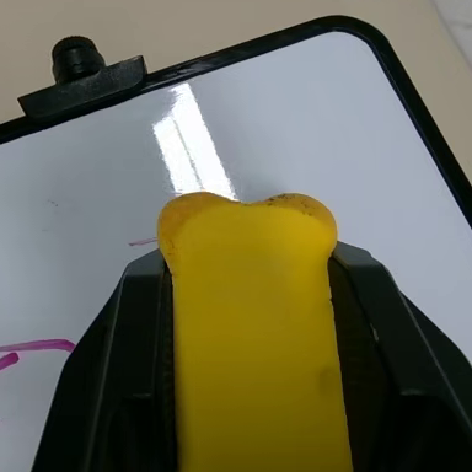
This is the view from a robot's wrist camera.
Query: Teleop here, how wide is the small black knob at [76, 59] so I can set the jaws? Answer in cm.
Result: 1.1 centimeters
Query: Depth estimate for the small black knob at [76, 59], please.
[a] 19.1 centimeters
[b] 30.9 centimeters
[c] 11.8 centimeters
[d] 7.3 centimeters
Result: c
